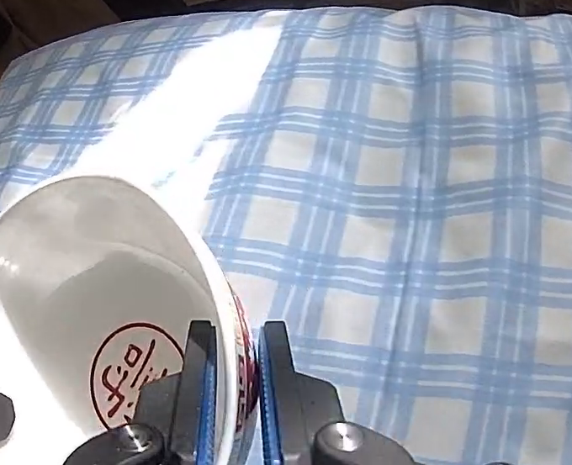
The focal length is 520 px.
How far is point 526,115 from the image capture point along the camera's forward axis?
295mm

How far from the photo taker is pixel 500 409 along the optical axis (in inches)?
8.67

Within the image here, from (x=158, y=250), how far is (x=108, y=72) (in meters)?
0.356

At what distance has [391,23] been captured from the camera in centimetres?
37.6

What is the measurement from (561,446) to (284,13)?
0.391 m

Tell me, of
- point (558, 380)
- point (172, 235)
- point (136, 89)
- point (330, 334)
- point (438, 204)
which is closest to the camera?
point (172, 235)

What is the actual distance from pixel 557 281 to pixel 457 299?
55mm

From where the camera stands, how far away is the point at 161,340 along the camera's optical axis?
15.6 cm

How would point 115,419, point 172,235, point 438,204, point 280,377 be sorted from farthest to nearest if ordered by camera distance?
1. point 438,204
2. point 115,419
3. point 172,235
4. point 280,377

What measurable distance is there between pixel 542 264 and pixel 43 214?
23.1cm

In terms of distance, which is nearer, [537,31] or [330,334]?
[330,334]

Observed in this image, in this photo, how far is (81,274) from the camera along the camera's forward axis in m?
0.160

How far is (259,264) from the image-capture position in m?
0.292

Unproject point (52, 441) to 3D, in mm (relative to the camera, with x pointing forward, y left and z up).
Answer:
(152, 77, -72)

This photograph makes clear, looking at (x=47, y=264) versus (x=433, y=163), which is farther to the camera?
(x=433, y=163)

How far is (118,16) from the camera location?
104.3 cm

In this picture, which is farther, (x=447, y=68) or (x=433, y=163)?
(x=447, y=68)

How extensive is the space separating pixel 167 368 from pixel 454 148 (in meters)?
0.223

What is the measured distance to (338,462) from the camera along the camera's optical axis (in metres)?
0.078

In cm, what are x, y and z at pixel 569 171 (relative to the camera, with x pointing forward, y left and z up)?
(26.6, -16.5, 3.3)

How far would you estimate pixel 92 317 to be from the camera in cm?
16.2

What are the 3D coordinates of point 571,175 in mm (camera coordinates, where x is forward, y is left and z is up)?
(265, -165, 30)

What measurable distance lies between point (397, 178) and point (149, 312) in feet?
0.633
